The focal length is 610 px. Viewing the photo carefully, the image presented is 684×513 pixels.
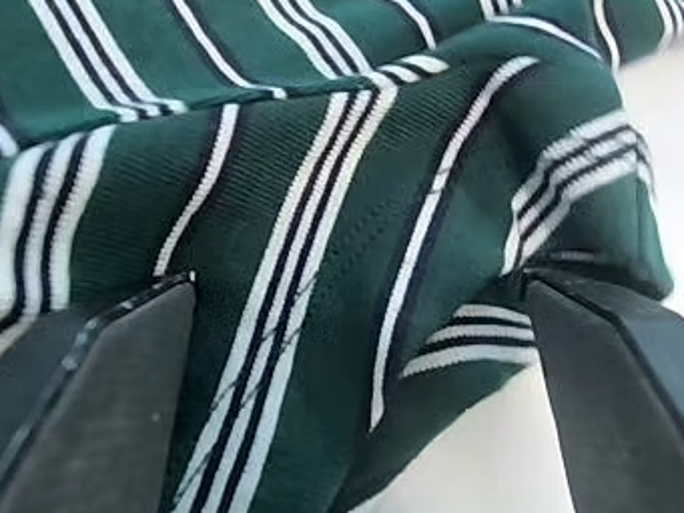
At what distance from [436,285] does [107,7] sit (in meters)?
0.081

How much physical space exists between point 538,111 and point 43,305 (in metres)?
0.083

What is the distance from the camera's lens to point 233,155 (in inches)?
3.77

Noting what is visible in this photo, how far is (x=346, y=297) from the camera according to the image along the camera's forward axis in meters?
0.101

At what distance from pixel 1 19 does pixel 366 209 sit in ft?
0.242

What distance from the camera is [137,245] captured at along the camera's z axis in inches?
3.59

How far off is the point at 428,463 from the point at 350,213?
1.69 inches

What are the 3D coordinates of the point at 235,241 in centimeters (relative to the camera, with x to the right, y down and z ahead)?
(-1.7, -0.2, 9.7)

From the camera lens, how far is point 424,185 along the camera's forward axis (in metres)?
0.103

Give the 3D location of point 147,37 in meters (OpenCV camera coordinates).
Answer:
(-0.037, -0.041, 0.116)

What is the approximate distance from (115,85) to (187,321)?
0.155ft

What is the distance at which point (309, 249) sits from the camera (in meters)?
0.100

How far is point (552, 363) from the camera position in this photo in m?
0.087

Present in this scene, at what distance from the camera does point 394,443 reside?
0.097 meters

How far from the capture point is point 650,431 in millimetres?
62

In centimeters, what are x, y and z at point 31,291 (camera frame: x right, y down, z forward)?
(-4.4, 0.5, 8.7)

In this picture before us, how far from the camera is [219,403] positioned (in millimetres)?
94

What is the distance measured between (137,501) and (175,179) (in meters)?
0.046
